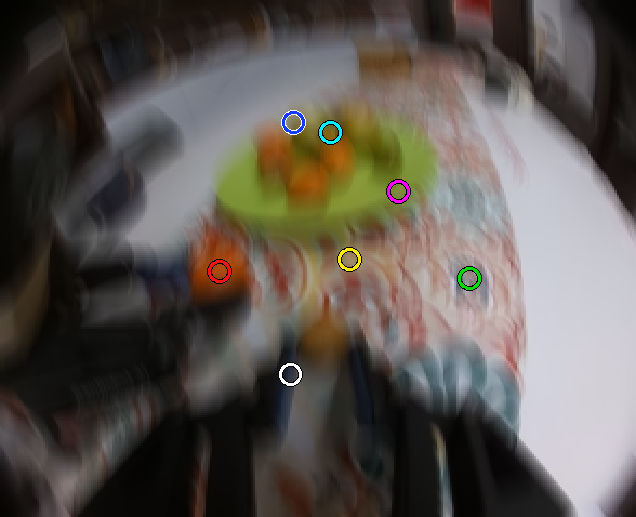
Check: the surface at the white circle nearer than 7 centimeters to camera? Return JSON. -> {"value": false}
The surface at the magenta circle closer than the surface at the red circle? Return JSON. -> {"value": false}
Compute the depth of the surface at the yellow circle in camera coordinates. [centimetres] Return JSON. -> {"value_cm": 16}
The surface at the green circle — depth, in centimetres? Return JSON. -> {"value_cm": 14}
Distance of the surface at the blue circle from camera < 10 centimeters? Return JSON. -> {"value": false}
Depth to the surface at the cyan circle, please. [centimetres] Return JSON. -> {"value_cm": 23}
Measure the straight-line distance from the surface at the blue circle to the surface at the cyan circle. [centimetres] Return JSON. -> {"value_cm": 4}
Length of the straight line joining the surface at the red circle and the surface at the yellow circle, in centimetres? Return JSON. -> {"value_cm": 8}
